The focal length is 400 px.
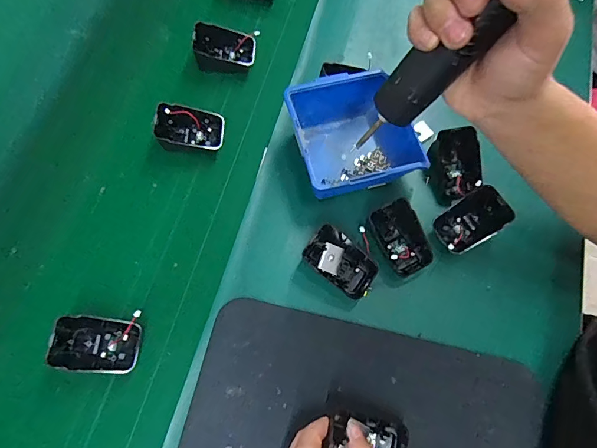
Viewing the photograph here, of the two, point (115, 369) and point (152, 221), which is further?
point (152, 221)

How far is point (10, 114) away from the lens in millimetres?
434

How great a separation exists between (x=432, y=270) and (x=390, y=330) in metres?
0.075

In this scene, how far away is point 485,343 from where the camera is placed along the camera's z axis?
1.235 ft

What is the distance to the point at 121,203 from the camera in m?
0.420

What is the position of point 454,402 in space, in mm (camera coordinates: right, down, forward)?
(140, 160, 358)

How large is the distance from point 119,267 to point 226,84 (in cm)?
25.3

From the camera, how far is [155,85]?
0.475 meters

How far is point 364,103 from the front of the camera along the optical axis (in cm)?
43.3

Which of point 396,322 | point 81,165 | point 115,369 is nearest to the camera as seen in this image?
point 115,369

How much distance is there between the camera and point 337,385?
0.358m

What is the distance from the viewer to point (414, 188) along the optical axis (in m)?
0.431

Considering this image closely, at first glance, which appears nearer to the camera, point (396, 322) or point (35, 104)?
point (396, 322)

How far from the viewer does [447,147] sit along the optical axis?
0.428 meters

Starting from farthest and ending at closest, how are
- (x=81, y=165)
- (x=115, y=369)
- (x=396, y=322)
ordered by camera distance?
(x=81, y=165) → (x=396, y=322) → (x=115, y=369)

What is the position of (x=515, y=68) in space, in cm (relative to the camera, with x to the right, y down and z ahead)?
(12.0, -8.6, 22.1)

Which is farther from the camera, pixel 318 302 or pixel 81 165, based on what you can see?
pixel 81 165

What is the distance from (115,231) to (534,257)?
1.420 feet

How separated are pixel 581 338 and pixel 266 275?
304 mm

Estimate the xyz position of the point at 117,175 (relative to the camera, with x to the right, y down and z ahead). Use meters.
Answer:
(-0.193, -0.051, 0.427)

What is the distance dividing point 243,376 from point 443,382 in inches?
7.11

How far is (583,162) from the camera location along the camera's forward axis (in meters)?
0.291

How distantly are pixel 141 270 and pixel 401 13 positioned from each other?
438 millimetres
